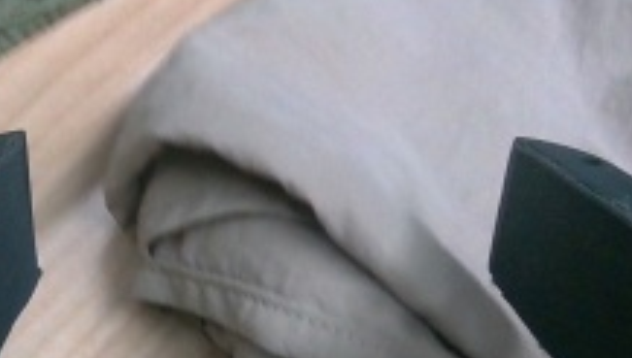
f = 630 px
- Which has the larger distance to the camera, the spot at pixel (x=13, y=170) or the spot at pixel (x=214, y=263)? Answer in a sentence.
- The spot at pixel (x=214, y=263) is the farther one.
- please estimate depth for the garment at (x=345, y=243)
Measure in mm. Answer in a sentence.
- It's 107 mm away.
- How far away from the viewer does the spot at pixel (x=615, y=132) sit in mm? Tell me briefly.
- Roughly 191 mm from the viewpoint.
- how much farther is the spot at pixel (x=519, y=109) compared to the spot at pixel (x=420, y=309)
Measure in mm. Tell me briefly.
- Close to 66 mm.
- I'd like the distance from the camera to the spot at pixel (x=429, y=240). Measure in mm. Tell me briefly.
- Roughly 110 mm.
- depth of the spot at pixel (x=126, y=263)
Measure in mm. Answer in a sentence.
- The camera is 134 mm from the spot at pixel (x=126, y=263).
